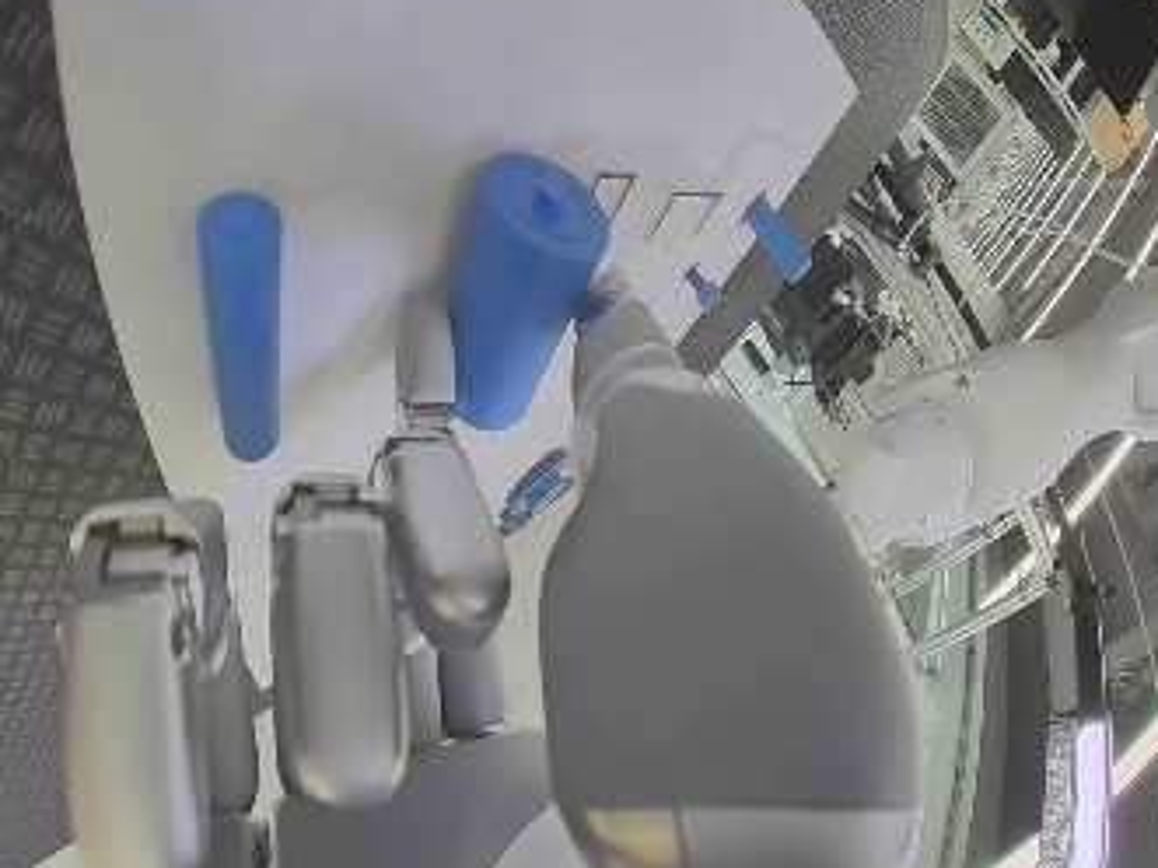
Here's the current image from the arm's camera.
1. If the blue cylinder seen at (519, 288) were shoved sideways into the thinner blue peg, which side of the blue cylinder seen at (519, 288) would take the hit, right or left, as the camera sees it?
Left
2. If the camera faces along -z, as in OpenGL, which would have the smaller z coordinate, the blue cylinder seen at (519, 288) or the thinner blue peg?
The blue cylinder
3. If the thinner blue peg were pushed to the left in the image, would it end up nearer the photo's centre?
No
